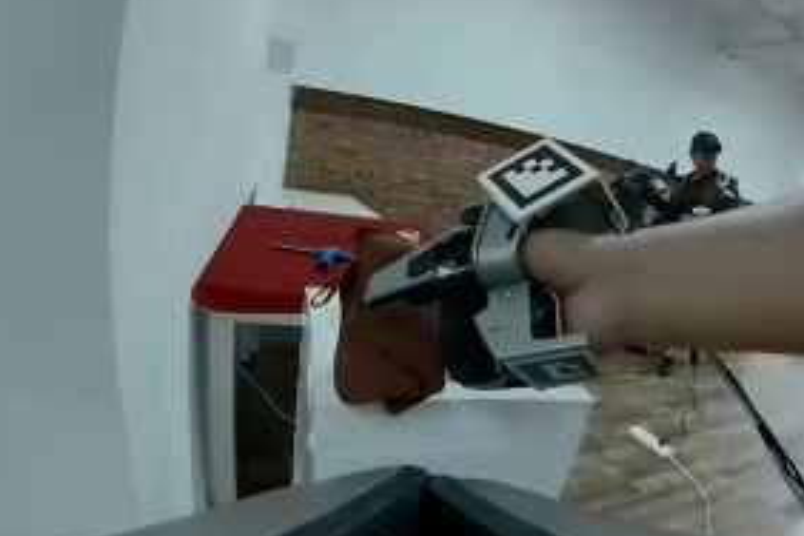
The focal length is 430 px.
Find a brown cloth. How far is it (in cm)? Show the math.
Location: (392, 360)
Edges: (343, 322), (437, 322)
Apparent span = 437 − 343 = 94 px
Real span ≈ 7.6 cm
Distance = focal length × real span ÷ apparent span = 430 × 7.6 ÷ 94 = 34.8 cm
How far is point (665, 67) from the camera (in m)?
3.15
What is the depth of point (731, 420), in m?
2.12
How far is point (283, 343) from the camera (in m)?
2.15
